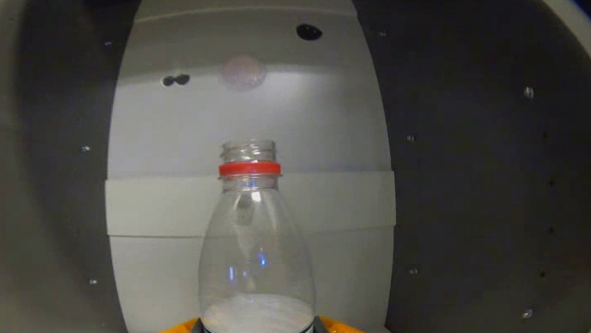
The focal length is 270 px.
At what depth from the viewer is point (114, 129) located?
0.913 ft

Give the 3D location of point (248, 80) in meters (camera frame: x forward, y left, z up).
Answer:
(0.318, 0.056, 0.124)

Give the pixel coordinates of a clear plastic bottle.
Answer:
(256, 258)

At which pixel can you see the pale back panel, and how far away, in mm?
(249, 124), 306 mm

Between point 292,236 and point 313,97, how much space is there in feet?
0.82

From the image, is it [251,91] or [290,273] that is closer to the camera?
[290,273]

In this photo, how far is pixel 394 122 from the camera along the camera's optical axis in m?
0.31

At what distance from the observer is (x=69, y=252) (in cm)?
17.0

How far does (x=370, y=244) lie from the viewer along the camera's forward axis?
30.3 cm

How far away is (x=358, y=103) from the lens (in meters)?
0.34

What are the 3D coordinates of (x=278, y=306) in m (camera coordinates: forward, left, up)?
(0.101, 0.006, -0.070)

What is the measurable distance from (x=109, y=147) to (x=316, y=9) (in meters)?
0.39

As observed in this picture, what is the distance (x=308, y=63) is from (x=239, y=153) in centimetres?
26.9

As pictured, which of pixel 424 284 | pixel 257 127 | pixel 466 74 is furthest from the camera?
pixel 257 127

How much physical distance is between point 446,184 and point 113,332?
16.22 inches

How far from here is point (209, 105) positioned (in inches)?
11.95

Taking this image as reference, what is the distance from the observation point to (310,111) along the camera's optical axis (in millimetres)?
322

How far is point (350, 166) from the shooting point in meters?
0.32

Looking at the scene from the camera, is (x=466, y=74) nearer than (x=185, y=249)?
Yes
